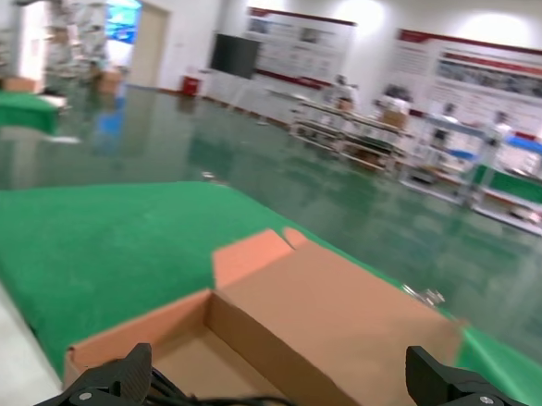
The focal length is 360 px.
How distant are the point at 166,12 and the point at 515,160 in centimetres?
521.1

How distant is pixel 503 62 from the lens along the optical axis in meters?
4.70

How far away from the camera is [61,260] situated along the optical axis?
0.50 m

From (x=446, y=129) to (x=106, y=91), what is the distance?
4671mm

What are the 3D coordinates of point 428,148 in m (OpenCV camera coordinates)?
(2.043, -0.707, 4.707)

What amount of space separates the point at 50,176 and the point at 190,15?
14.309ft

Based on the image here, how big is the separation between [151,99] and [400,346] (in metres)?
5.77

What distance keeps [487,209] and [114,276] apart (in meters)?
4.62

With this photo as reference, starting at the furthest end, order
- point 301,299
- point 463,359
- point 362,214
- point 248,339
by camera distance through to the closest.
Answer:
point 362,214, point 463,359, point 301,299, point 248,339

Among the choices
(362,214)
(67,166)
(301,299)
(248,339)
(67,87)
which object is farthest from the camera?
(67,87)

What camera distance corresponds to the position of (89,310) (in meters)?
0.43

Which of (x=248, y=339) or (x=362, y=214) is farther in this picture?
(x=362, y=214)

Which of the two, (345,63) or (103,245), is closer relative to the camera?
(103,245)

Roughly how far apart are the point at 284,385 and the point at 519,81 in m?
5.55

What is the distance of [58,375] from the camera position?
346 millimetres

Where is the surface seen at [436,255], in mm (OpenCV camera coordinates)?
(1273, 407, 2792)

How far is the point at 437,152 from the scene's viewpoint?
4654 mm

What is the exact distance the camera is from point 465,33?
15.942 feet

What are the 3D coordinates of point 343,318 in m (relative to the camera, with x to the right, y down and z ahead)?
(0.091, 0.145, 0.452)

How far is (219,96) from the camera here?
6.35m

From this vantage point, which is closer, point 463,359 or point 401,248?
point 463,359

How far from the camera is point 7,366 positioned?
0.34 meters

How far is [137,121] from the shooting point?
4.30 metres
